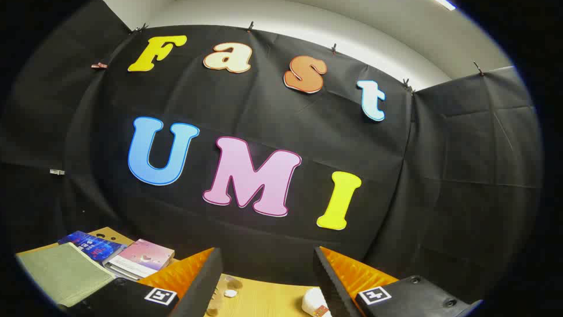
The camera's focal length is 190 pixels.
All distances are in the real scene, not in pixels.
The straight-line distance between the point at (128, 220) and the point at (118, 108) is 68 centimeters.
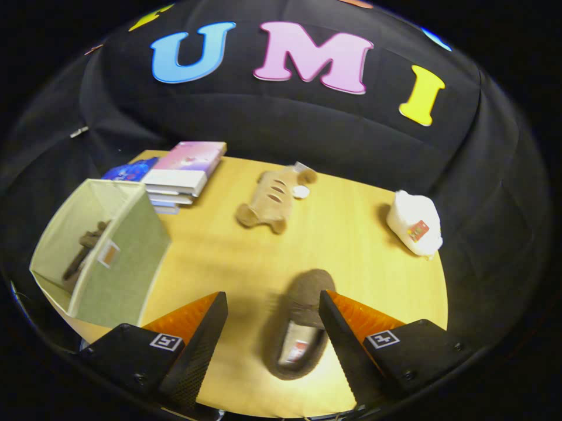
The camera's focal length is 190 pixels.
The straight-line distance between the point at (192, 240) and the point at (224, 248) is 7 centimeters.
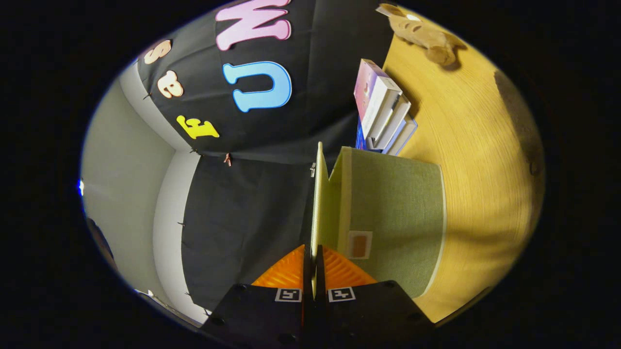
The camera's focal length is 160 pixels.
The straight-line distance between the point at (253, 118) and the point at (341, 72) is 56 centimeters.
